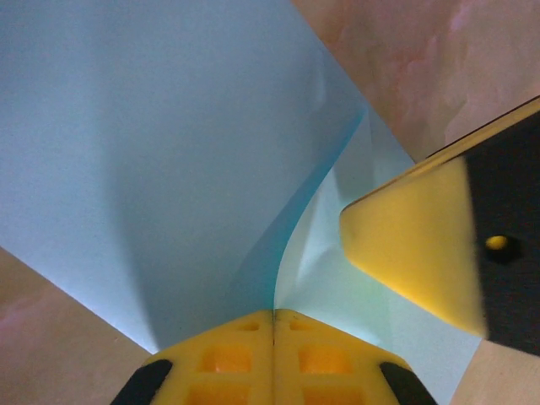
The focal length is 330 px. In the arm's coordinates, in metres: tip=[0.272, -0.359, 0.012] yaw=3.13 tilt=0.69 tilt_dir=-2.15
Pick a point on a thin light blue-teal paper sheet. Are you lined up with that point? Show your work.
Thin light blue-teal paper sheet: pixel (173, 131)
Where the gripper would land, going straight down: (272, 305)
Gap right in the image ≈ -0.030 m
Gap up in the image ≈ 0.048 m
Image right, in the arm's axes = (cos(yaw), sin(yaw)) = (cos(3.13), sin(3.13)) = (-1.000, 0.012)
Image up, in the arm's axes = (-sin(yaw), cos(yaw)) = (-0.012, -1.000)
Move = gap right × image right + gap up × image up = -0.030 × (-1.000, 0.012) + 0.048 × (-0.012, -1.000) = (0.029, -0.048) m
Goal = tip + move = (0.272, -0.359) + (0.029, -0.048) = (0.301, -0.407) m
Distance to move = √(0.029² + (-0.048)²) = 0.056 m
Lined up (within 0.02 m)? 0.056 ≥ 0.02, so no
